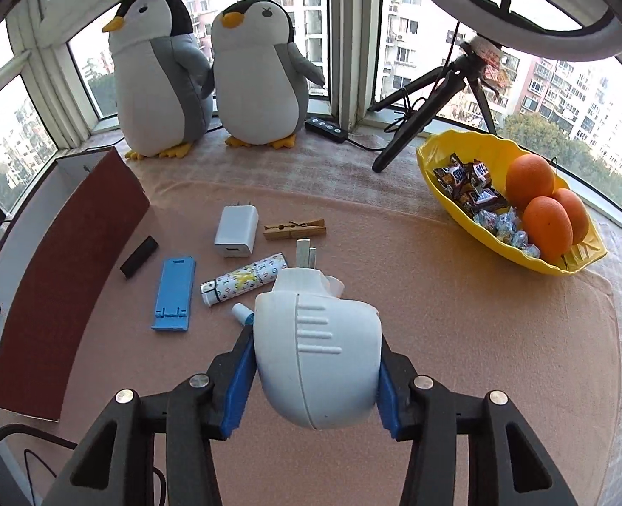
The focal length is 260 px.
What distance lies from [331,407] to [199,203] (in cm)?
27.9

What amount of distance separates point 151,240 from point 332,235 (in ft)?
0.642

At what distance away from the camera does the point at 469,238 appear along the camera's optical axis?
0.254 meters

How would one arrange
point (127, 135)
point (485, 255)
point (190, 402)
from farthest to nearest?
point (127, 135) → point (485, 255) → point (190, 402)

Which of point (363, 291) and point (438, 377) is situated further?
point (363, 291)

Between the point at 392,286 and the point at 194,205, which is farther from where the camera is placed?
the point at 194,205

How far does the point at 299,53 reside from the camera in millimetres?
257

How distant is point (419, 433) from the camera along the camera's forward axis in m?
0.056

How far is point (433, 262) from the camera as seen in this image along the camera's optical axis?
0.785 feet

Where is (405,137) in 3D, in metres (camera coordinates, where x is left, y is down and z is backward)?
(-0.111, -0.137, -0.275)

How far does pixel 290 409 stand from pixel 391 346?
0.454ft

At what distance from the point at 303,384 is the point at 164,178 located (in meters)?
0.362

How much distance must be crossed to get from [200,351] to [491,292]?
0.282m

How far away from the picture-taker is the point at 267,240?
0.259 metres

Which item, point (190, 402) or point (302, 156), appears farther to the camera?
point (302, 156)

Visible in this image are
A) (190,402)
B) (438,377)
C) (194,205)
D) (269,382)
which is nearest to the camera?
(190,402)

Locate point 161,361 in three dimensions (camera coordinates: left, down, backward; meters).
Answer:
(0.135, 0.096, -0.194)

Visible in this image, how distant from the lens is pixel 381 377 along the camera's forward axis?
0.084 metres

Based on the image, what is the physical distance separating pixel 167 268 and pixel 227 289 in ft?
0.258

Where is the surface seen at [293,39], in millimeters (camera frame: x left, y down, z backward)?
(21, -265, -245)

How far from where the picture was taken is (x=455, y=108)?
332 millimetres

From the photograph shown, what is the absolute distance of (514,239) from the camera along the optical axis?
0.706 feet

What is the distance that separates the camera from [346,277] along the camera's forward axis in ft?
0.768
